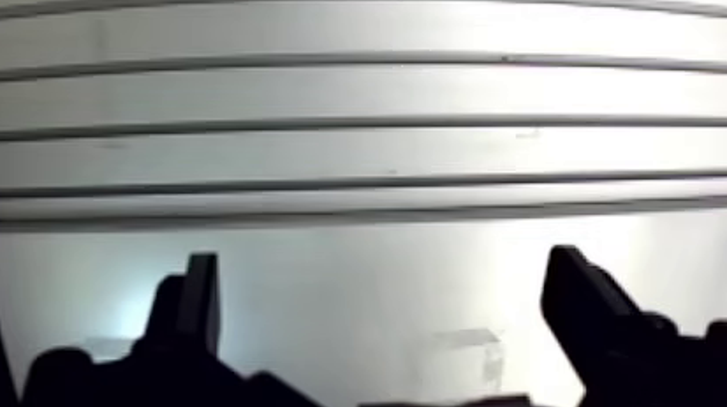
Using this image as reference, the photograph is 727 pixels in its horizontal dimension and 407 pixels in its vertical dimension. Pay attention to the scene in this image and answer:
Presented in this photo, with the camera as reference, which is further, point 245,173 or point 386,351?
point 386,351

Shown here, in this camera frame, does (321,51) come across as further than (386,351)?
No

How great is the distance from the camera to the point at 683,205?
0.59 m

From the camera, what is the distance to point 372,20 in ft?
1.61

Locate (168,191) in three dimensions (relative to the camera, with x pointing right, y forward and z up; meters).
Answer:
(-0.155, 0.522, 0.010)

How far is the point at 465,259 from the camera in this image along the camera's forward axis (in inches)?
22.44

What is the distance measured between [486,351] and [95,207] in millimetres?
370

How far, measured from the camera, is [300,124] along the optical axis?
1.698ft

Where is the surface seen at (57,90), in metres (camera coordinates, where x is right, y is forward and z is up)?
(-0.233, 0.475, 0.087)

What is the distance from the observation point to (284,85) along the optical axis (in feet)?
1.64

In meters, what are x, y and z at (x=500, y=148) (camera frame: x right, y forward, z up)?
(0.113, 0.544, 0.044)

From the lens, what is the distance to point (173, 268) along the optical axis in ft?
1.75

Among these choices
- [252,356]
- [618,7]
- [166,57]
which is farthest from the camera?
[252,356]

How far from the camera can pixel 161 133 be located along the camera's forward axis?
503 mm

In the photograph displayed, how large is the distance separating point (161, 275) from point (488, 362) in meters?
0.31

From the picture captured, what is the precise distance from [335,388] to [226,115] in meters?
0.27

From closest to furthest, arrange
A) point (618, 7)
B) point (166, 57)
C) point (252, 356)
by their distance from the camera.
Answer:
1. point (166, 57)
2. point (618, 7)
3. point (252, 356)

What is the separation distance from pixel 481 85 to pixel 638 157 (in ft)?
0.55

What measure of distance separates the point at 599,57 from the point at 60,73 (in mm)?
432

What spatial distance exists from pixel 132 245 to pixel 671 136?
47.5 cm

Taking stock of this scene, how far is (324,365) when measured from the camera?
59.3 centimetres

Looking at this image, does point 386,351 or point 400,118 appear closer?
point 400,118

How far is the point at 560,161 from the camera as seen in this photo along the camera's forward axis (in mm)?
556
